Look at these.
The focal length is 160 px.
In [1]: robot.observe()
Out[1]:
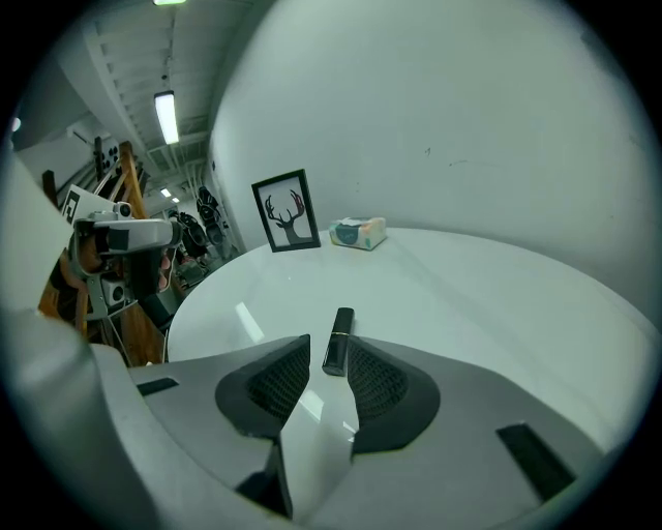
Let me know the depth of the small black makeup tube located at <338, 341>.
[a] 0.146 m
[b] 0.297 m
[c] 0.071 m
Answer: a
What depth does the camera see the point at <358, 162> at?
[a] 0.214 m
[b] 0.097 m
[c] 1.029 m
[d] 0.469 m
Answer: d
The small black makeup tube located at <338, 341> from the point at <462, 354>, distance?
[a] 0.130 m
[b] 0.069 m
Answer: a
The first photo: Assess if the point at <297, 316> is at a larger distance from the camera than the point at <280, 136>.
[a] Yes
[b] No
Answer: b
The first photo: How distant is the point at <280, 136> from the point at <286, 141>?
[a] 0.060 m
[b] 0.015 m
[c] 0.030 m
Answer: a
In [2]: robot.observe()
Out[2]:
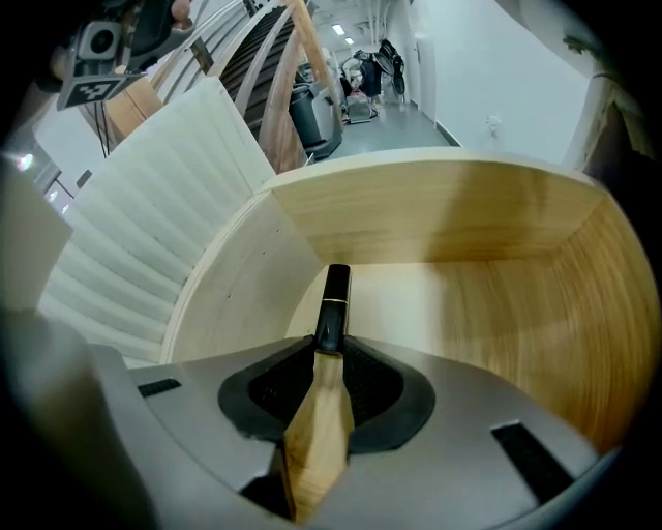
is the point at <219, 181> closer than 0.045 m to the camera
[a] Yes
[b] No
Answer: b
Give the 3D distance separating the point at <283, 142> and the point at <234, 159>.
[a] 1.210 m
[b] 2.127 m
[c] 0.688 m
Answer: a
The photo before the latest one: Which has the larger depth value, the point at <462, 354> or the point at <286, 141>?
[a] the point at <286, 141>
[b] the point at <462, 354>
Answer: a
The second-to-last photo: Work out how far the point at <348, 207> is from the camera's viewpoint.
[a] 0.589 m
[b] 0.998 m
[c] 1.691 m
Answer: a
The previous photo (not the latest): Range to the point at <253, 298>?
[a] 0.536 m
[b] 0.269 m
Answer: b
